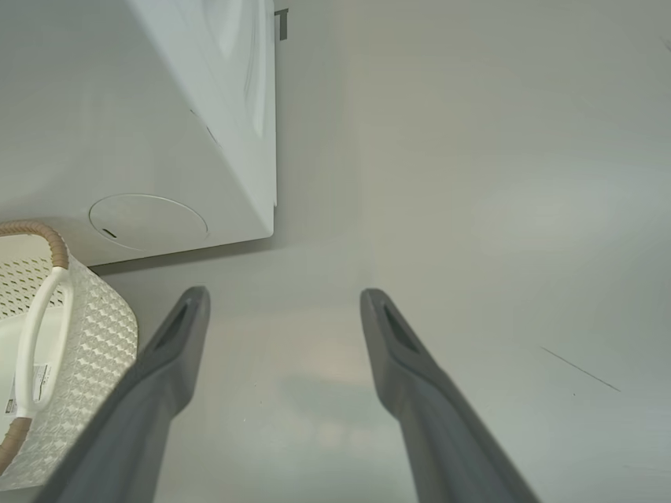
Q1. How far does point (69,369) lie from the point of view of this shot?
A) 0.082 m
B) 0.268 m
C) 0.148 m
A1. B) 0.268 m

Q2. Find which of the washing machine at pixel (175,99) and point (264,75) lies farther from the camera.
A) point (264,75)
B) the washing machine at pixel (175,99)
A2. A) point (264,75)

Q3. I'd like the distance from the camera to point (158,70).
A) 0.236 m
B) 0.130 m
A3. A) 0.236 m

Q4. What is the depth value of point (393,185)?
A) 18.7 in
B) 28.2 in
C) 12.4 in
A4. A) 18.7 in

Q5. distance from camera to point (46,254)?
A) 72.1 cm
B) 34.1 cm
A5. B) 34.1 cm

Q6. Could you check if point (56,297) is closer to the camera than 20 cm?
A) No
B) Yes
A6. A) No

